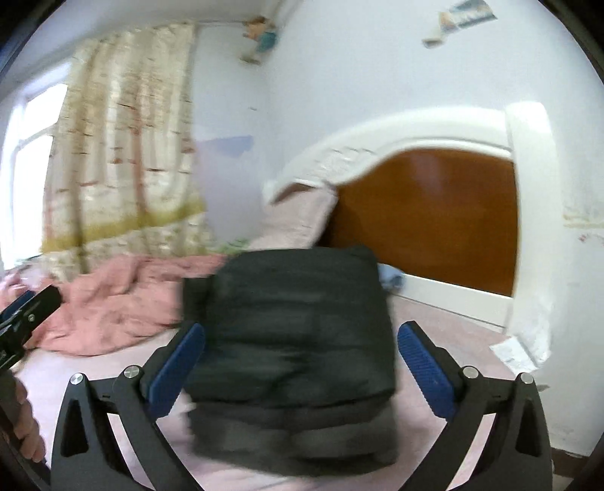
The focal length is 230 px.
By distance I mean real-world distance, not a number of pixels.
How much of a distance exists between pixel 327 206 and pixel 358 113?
1.205 feet

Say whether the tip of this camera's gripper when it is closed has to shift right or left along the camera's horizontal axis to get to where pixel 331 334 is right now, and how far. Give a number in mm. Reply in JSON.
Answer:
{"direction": "right", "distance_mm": 28}

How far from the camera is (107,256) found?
0.983 m

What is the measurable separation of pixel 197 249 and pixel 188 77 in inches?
47.85

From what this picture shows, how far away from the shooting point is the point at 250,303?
24.8 centimetres

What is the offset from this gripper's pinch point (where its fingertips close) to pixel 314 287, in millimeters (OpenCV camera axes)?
(14, 0, 125)

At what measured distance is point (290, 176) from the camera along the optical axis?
1158 millimetres

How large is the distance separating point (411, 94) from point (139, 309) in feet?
3.384

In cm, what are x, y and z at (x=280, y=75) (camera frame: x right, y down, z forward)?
(-12.3, -109.1, 110.1)

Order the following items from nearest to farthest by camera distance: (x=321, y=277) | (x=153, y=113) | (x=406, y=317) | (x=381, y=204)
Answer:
(x=321, y=277) < (x=406, y=317) < (x=381, y=204) < (x=153, y=113)

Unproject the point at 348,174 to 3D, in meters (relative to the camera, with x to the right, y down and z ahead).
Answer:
(0.165, -0.278, 0.758)

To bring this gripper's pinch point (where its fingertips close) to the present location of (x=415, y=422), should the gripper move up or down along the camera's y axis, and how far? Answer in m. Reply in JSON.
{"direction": "down", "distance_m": 0.215}

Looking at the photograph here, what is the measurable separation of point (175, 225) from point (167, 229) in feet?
0.177

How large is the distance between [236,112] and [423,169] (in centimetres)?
135.3

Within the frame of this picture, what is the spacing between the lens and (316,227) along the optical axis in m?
0.804

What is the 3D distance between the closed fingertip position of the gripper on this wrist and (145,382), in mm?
90

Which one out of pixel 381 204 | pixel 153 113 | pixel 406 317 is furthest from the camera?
pixel 153 113

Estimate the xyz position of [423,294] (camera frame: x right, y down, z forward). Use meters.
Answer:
(0.338, 0.109, 0.567)

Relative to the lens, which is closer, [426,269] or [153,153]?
[426,269]

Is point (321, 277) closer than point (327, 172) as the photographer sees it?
Yes

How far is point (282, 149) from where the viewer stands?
1.258 meters

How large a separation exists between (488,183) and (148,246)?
1512mm

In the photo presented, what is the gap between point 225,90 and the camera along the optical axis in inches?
49.70

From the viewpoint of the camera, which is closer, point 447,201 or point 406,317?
point 447,201

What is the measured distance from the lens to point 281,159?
129.6cm

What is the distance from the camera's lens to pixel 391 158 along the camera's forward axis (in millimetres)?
583

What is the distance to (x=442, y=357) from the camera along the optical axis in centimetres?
7.3
